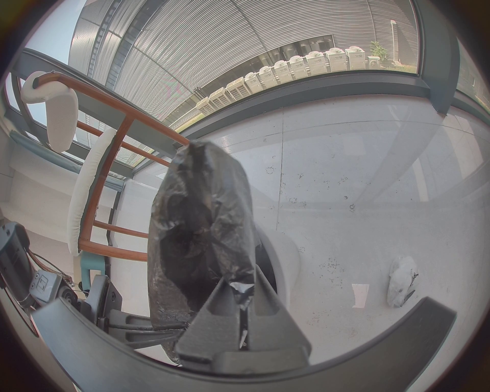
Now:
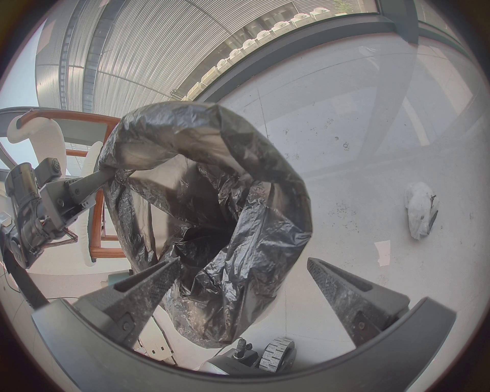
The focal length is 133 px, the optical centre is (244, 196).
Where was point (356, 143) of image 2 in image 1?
[362, 207]
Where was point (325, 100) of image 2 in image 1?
[345, 157]
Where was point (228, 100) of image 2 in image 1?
[252, 123]
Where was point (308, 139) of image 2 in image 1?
[319, 191]
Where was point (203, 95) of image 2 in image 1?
[228, 109]
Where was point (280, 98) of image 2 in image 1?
[302, 140]
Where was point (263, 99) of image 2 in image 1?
[286, 135]
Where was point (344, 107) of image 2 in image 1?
[360, 169]
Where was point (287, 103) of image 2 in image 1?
[308, 147]
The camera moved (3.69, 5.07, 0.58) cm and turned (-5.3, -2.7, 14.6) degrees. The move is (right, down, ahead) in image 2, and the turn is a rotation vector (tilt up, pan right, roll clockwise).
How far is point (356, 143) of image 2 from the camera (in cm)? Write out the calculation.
Match in image 1: (362, 207)
Lens distortion: too large to triangulate
Estimated depth ≈ 23.6 cm
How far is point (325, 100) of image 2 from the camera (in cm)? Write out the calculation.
Match in image 1: (345, 157)
Lens distortion: too large to triangulate
Estimated depth ≈ 27.6 cm
